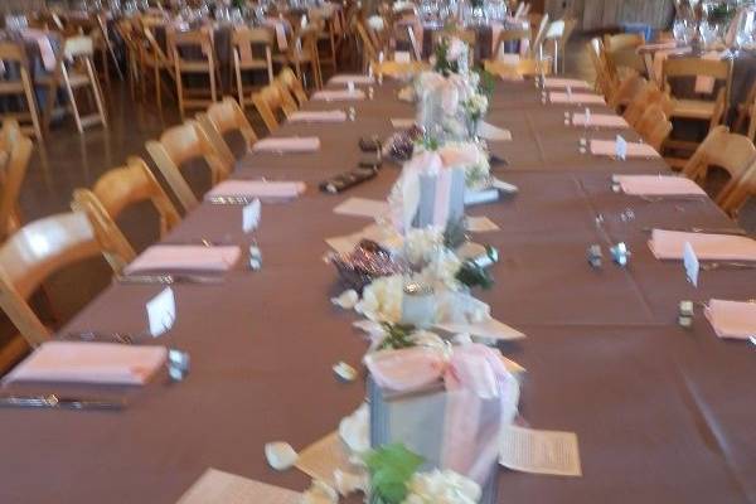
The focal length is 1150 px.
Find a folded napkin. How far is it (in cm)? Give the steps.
Position in the image: (185, 258)
Edges: (126, 266), (240, 256)
Apparent span = √((240 - 126)² + (266 - 256)²) = 114 px
Actual span ≈ 22.6 cm
Depth = focal length · actual span / apparent span = 1150 · 22.6 / 114 = 228.0 cm
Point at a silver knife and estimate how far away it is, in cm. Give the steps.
Position in the image: (168, 279)
Edges: (116, 279), (222, 279)
Apparent span = 222 - 116 = 106 px
Actual span ≈ 20.4 cm
Depth = focal length · actual span / apparent span = 1150 · 20.4 / 106 = 221.3 cm
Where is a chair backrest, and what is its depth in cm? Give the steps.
Position in the image: (117, 200)
Edges: (95, 233), (154, 175)
Apparent span = √((154 - 95)² + (233 - 175)²) = 83 px
Actual span ≈ 18.7 cm
Depth = focal length · actual span / apparent span = 1150 · 18.7 / 83 = 259.1 cm
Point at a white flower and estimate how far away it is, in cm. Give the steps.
Position in the image: (382, 299)
Edges: (368, 318), (401, 276)
Apparent span = √((401 - 368)² + (318 - 276)²) = 53 px
Actual span ≈ 8.8 cm
Depth = focal length · actual span / apparent span = 1150 · 8.8 / 53 = 190.9 cm
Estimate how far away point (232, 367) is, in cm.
191.3
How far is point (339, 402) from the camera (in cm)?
182.6
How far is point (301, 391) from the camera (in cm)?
185.1
